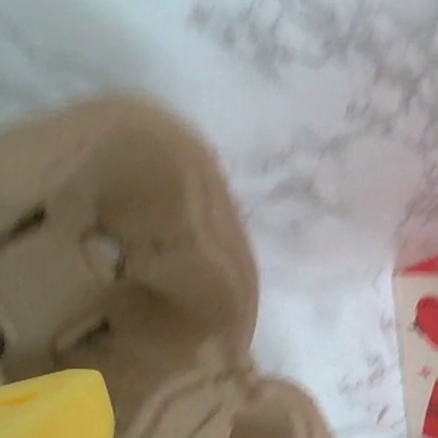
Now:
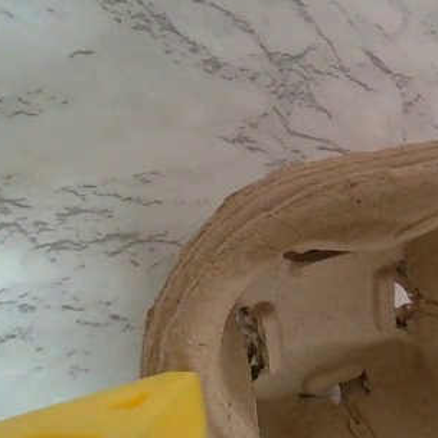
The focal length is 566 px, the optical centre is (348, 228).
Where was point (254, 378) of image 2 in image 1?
hidden
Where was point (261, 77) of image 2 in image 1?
hidden
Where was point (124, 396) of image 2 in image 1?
on the gripper
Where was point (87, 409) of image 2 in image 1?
on the gripper
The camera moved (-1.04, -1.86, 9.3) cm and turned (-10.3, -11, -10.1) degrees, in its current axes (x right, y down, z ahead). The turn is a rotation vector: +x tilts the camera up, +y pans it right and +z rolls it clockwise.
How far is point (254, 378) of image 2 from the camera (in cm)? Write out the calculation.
Same point in image 1: hidden, so can't triangulate
Depth ≈ 15.3 cm
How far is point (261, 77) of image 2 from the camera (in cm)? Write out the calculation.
Same point in image 1: hidden, so can't triangulate
Depth ≈ 14.4 cm
